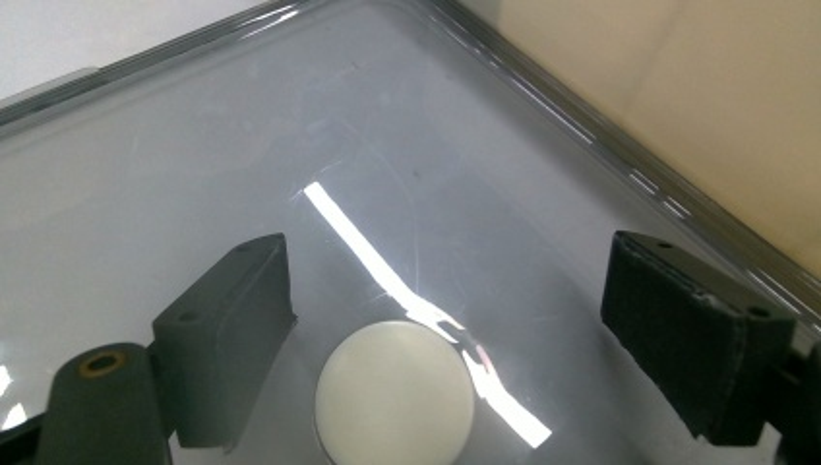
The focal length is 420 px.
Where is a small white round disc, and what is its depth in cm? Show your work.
Pixel: (394, 390)
Opposite edges: (318, 393), (471, 393)
Size in the image = 471 − 318 = 153 px
True size ≈ 3.4 cm
Depth = focal length × true size ÷ size in the image = 420 × 3.4 ÷ 153 = 9.3 cm
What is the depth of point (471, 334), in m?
0.105
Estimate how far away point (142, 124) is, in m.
0.141
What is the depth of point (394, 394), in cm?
9.4
